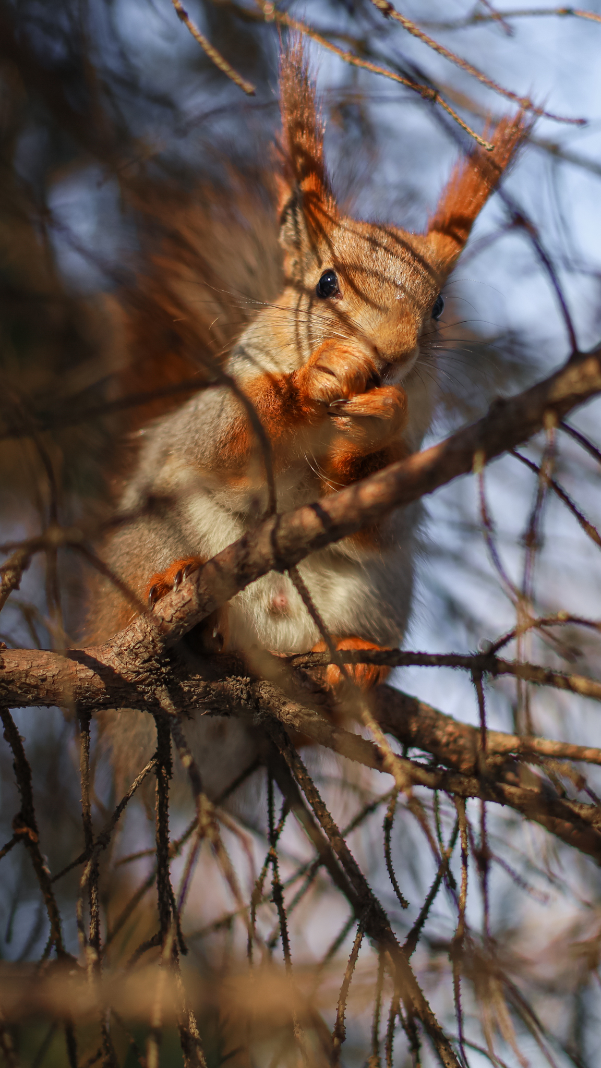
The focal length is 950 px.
Which of the squirrel located at (307, 409) and the point at (315, 229) is at the front, depth-wise? The squirrel located at (307, 409).
Measure the straight-line distance from the point at (442, 728) to the squirrel located at (307, 409). Answer in mm. 89mm.
Determine whether the point at (141, 641) or the point at (302, 161) is closer to the camera. The point at (141, 641).
What distance is there between the point at (141, 641) and the point at (315, 229)? Answer in mm. 155mm.
Along the viewing direction, how far away is the point at (442, 728)? Answer in mm. 230mm.
